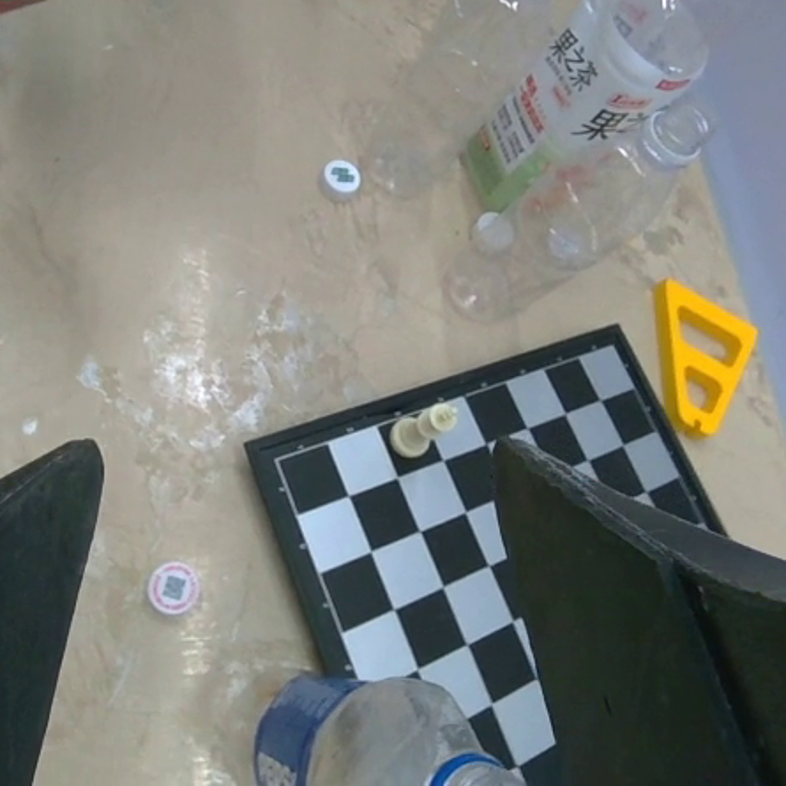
How much reach is still needed along the approach axis to get level with the white cap at pixel (x=172, y=587)? (in centimeters) 7.3
Does reaching the black-and-silver chessboard at pixel (x=391, y=543) mean moving the hand left or right? right
Tell me how much farther the gripper must advance to line up with the black-and-silver chessboard at pixel (x=391, y=543). (in centimeters) 10.8
sideways move needed to align with the blue label at pixel (x=294, y=719)? (in centimeters) Positive means right. -0.2
Tell me the sideways offset of the white cap at pixel (x=172, y=587) relative to the end effector. (in centimeters) Count right as positive. -7.1
